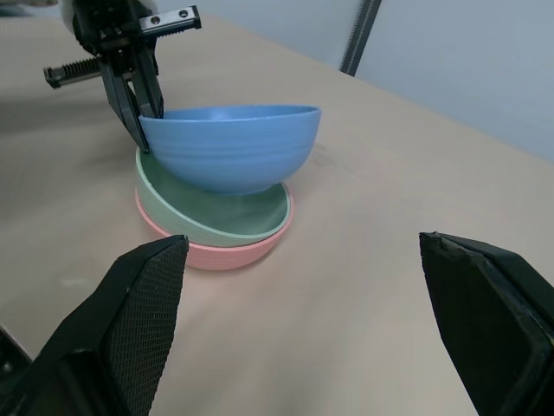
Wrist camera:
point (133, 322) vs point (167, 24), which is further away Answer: Point (167, 24)
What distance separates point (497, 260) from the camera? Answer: About 0.071 meters
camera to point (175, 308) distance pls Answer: About 0.090 meters
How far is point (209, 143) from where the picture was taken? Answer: About 0.221 meters
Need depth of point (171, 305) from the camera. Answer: About 0.087 meters
